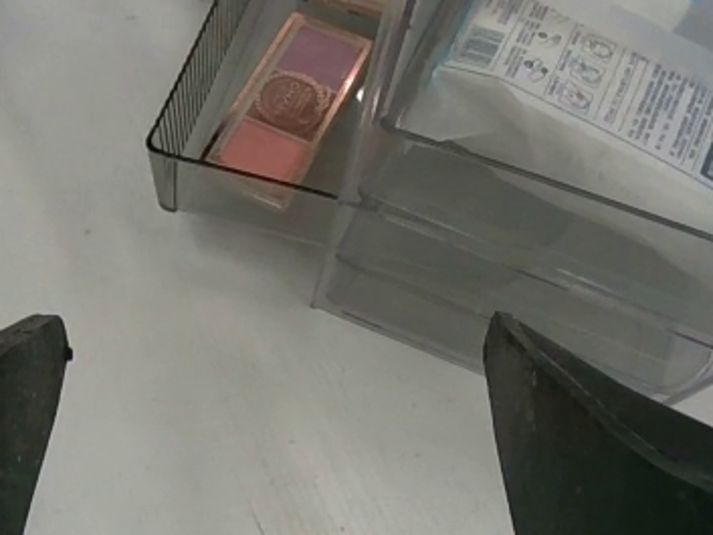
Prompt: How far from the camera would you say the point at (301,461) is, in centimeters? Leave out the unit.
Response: 36.8

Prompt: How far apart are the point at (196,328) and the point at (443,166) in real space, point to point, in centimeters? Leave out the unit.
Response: 16.9

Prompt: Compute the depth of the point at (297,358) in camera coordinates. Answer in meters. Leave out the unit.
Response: 0.389

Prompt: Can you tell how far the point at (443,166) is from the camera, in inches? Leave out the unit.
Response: 10.8

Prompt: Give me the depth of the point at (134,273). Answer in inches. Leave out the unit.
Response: 15.6

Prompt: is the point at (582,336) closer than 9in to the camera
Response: No.

